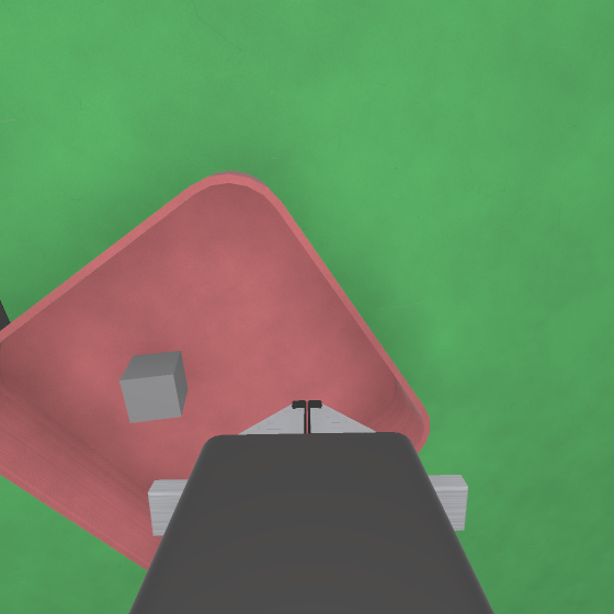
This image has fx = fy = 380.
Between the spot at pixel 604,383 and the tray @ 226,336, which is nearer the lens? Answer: the tray @ 226,336
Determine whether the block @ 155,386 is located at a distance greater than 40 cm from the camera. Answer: no
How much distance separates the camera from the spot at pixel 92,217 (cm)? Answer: roughly 17.7 cm
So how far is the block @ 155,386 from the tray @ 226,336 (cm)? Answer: roughly 4.3 cm
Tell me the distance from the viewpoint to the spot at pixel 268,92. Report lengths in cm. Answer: roughly 17.0 cm
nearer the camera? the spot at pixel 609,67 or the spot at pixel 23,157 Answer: the spot at pixel 23,157
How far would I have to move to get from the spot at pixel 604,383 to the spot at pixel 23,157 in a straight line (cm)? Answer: roughly 36.6 cm
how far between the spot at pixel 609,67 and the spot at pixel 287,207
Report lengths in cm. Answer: roughly 17.5 cm
